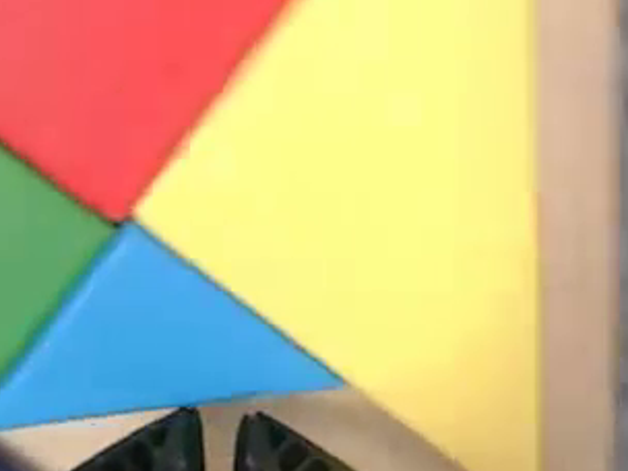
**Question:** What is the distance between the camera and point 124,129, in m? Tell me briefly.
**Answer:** The distance from the camera to point 124,129 is 0.110 m.

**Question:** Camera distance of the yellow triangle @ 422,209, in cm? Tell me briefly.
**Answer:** The camera is separated from the yellow triangle @ 422,209 by 12.1 cm.

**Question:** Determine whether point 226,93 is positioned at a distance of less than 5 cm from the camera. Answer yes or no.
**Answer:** no

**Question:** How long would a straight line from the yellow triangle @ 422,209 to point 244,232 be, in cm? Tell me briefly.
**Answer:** The 3D distance between the yellow triangle @ 422,209 and point 244,232 comes to 2.3 cm.

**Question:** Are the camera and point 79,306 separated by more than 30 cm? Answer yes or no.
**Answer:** no

